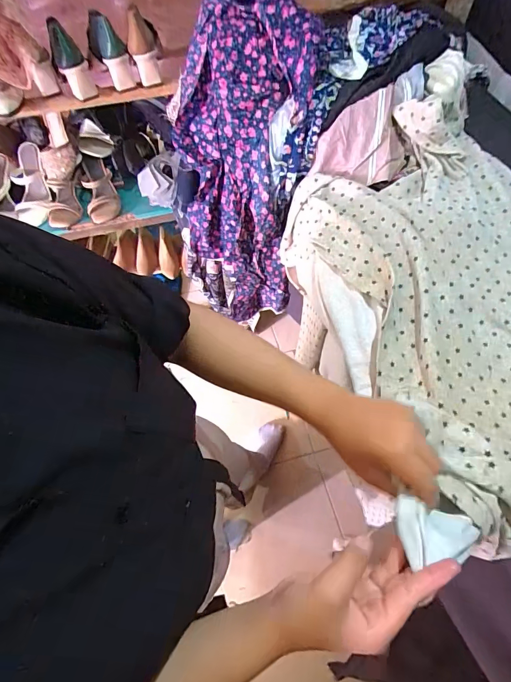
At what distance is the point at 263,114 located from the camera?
609mm

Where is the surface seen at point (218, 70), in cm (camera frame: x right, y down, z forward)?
(-6.2, -45.3, 61.6)

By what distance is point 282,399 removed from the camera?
36.4cm

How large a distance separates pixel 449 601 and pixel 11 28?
1.270 metres

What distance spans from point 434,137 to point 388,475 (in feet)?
1.868

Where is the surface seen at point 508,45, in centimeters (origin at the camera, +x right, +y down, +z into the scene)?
(62.4, -73.0, 90.5)

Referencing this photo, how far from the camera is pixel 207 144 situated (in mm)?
686

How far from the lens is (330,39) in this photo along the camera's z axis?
0.608 metres

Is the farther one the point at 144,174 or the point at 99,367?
the point at 144,174

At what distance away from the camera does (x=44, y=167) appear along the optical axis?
3.264 feet

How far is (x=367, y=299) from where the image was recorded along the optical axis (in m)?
0.502

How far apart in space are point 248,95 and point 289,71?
0.234ft

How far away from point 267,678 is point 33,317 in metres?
1.316

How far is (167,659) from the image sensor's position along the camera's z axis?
0.294 meters

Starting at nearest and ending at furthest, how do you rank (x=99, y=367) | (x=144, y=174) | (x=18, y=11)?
(x=99, y=367) < (x=18, y=11) < (x=144, y=174)

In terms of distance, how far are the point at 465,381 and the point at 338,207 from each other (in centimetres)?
32.3

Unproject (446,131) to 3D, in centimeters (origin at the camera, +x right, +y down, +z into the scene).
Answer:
(31.5, -34.5, 60.3)

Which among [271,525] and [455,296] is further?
[271,525]

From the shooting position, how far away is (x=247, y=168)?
2.125 feet

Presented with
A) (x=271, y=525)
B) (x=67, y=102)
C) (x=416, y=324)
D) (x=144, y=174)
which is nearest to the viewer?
(x=416, y=324)

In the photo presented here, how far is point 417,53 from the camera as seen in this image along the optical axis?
635mm

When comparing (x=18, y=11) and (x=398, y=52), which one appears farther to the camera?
(x=18, y=11)

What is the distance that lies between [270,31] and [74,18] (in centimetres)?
96.9
